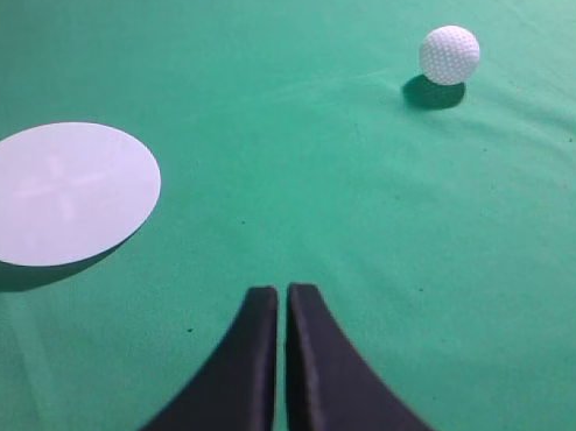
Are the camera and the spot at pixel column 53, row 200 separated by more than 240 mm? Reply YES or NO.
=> YES.
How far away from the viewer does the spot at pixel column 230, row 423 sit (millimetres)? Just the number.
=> 72
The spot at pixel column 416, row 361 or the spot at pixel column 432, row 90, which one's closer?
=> spot at pixel column 416, row 361
